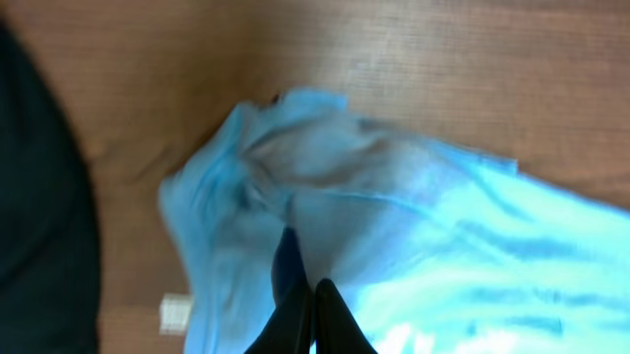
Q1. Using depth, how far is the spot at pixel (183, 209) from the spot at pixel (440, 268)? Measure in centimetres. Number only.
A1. 16.9

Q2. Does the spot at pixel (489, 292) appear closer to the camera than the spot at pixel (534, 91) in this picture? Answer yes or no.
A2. no

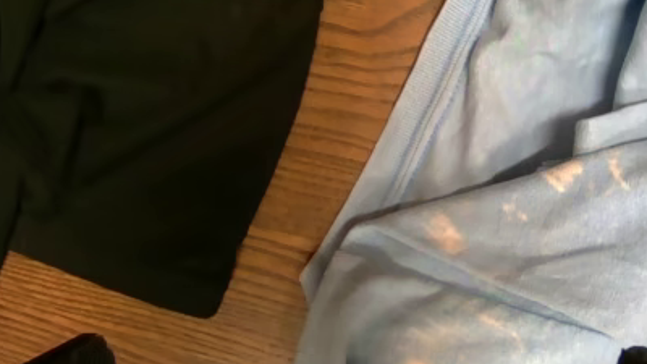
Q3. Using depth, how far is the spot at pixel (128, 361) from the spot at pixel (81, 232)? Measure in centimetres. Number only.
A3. 6.9

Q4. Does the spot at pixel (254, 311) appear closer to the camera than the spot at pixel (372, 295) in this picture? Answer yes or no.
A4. no

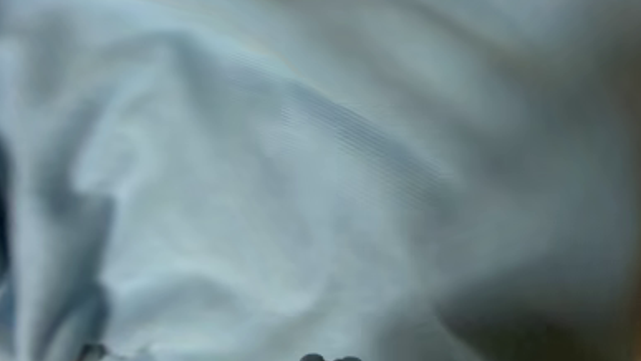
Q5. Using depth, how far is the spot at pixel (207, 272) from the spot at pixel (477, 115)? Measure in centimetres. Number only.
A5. 9.8

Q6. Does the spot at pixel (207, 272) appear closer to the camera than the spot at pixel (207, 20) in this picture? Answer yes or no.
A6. no

